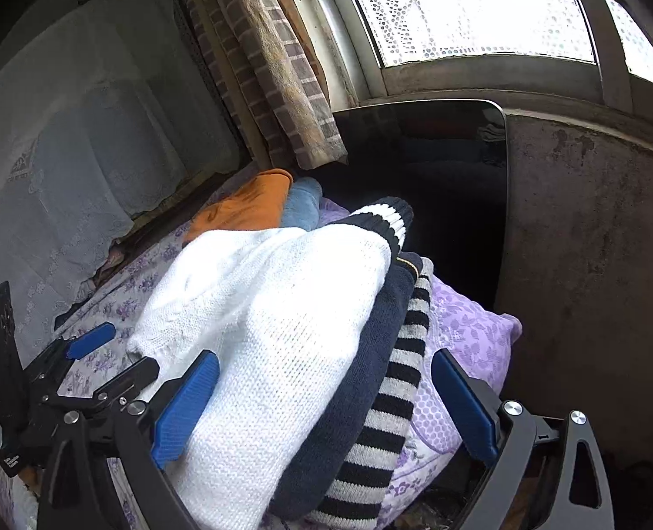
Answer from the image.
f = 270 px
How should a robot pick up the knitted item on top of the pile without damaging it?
Grip a thick fold gently, avoid snagging

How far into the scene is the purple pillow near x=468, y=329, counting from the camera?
About 23.4 cm.

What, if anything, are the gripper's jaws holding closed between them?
Nothing; the jaws are open

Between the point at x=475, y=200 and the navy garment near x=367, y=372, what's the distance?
About 37.8 cm.

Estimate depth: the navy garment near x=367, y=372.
About 16.7 cm.

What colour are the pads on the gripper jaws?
Blue

